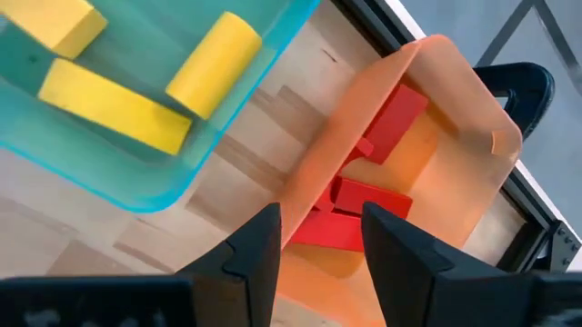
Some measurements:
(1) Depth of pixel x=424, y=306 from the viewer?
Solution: 6.4 cm
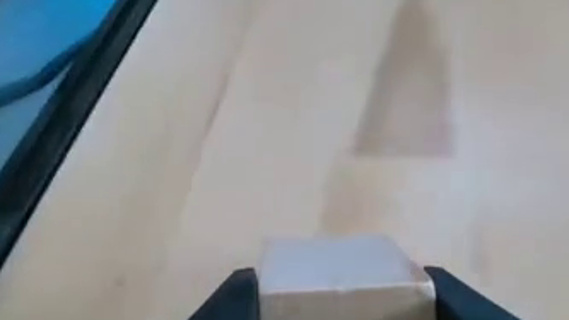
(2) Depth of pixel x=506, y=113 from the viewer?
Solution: 18.7 cm
